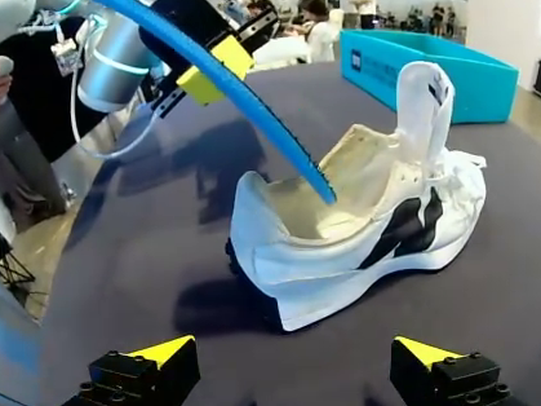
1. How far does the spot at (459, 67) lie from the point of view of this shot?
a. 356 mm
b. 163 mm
a
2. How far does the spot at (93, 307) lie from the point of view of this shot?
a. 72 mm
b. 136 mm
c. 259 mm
c
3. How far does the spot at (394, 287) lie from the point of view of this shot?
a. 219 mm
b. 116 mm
a
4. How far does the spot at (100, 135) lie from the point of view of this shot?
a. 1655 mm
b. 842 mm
b
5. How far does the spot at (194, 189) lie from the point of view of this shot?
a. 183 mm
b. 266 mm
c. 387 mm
c
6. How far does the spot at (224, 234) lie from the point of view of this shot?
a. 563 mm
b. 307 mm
b
